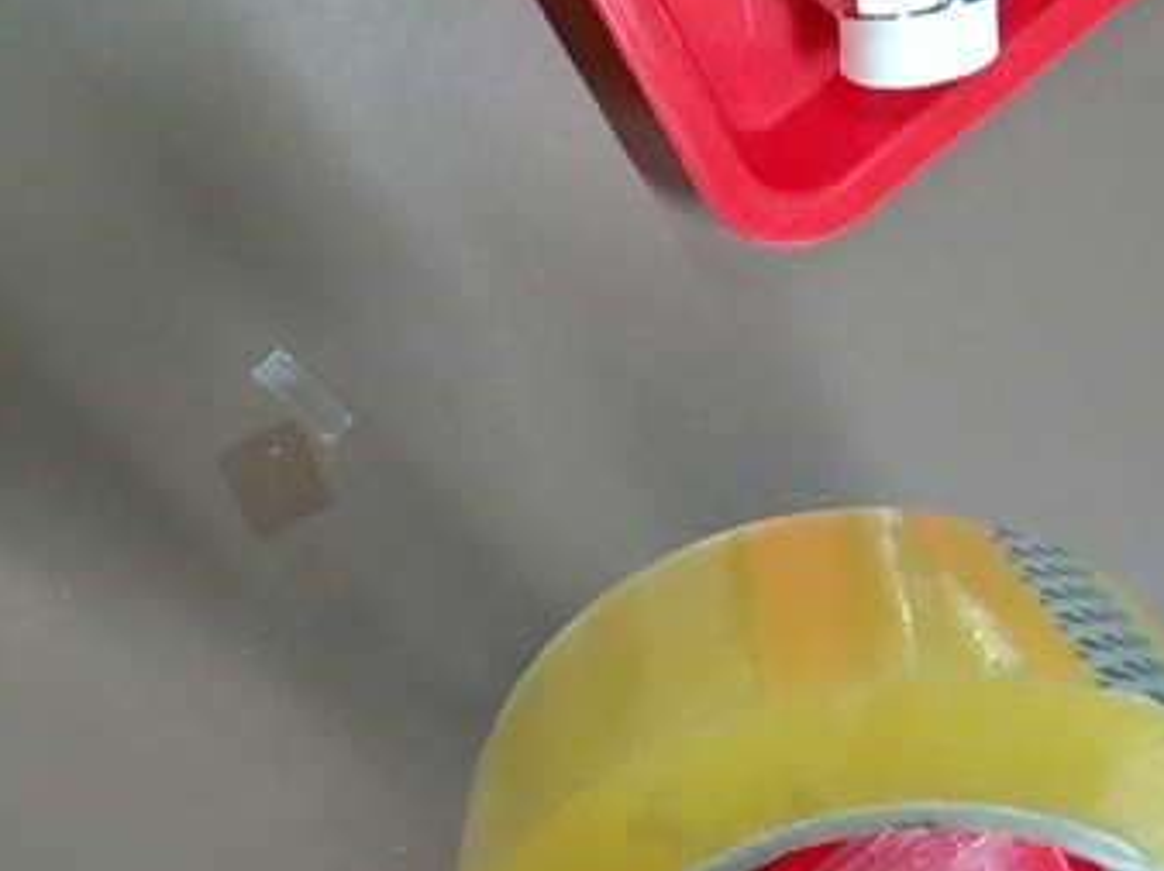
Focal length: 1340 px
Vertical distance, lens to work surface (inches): 13.0
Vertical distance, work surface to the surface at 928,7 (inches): 1.6
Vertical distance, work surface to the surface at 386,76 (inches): 0.0
